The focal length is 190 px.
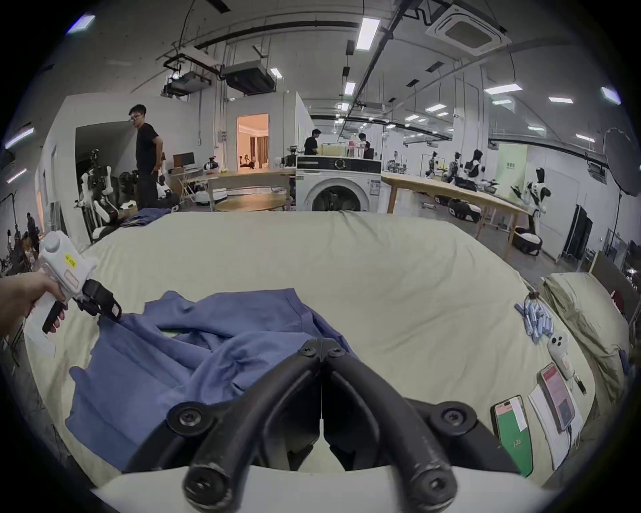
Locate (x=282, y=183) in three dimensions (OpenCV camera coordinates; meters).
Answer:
(-0.283, -0.553, 1.344)

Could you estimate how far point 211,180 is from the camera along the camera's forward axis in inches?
50.21

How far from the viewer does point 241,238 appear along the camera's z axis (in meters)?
0.605

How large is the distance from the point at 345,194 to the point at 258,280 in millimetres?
1047

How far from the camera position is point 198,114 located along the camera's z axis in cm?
393.7

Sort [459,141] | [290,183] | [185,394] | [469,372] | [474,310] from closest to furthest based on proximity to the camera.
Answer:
[185,394], [469,372], [474,310], [290,183], [459,141]

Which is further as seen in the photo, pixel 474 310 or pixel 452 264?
pixel 452 264

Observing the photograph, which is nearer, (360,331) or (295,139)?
(360,331)

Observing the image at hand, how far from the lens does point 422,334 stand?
28.3 centimetres

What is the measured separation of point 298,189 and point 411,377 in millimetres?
1239

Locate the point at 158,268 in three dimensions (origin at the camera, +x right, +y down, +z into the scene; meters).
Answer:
(-0.459, 0.034, 0.410)

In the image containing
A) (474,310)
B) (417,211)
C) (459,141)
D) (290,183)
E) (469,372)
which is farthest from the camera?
(459,141)

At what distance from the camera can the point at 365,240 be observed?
0.612 m

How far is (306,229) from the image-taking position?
683 millimetres

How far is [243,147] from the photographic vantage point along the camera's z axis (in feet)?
17.823

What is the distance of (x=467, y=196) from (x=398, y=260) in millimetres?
1215

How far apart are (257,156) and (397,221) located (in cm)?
638.1

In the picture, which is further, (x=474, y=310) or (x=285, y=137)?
(x=285, y=137)

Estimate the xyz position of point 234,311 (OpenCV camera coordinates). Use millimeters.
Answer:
(-152, 97, 304)

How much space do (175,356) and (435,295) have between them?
511 mm

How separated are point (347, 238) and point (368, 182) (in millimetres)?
766

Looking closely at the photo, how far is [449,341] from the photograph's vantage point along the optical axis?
0.867 feet

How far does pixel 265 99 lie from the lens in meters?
4.465
